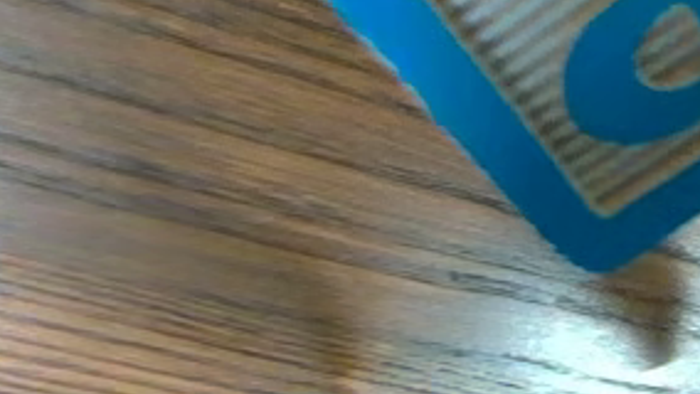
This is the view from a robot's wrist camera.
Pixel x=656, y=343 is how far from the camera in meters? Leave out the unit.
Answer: 0.096
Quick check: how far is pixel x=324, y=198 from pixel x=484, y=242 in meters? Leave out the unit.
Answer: 0.018
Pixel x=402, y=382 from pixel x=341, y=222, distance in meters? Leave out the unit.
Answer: 0.025
